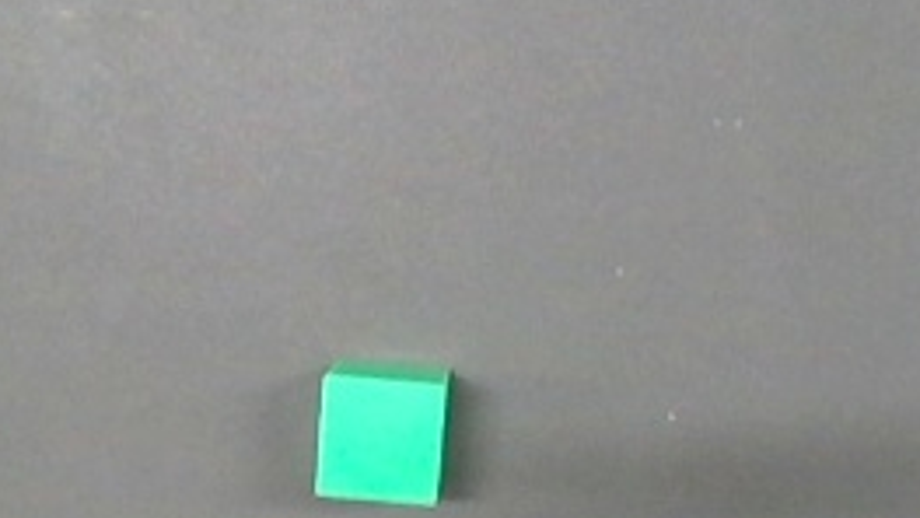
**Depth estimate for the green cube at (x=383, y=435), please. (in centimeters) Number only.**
39.2

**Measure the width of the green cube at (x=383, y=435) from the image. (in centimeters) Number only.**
4.1

